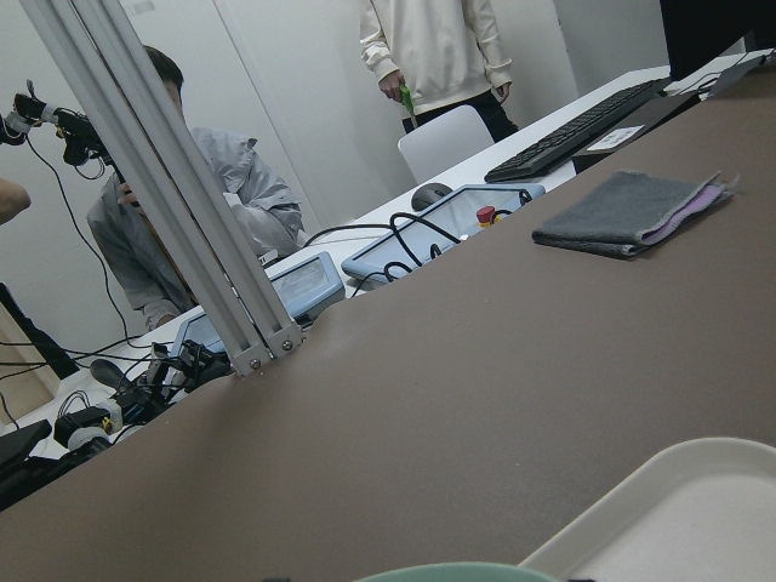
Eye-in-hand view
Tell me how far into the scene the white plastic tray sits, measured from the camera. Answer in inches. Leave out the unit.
9
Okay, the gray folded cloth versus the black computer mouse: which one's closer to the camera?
gray folded cloth
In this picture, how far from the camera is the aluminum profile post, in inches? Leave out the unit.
17
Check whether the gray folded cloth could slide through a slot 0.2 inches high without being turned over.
No.
